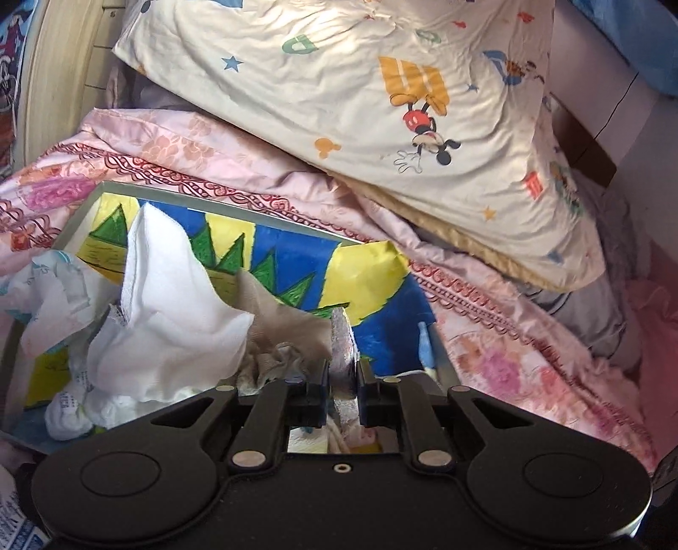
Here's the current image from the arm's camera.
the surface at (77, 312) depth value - 0.125 m
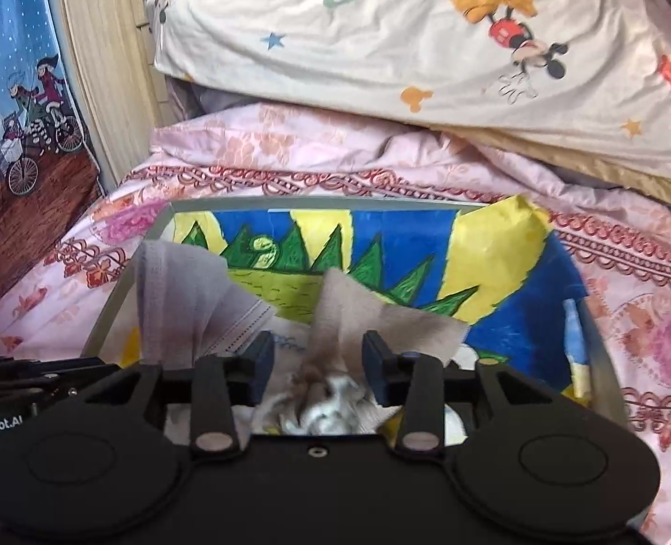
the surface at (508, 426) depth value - 0.058 m
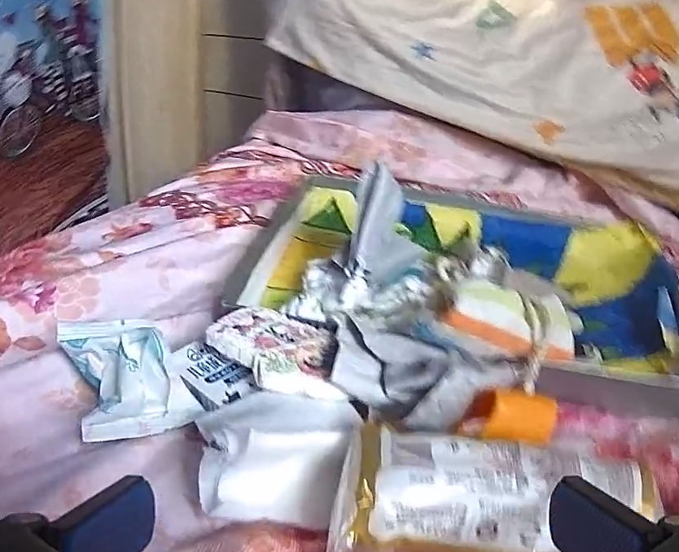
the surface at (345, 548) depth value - 0.268 m
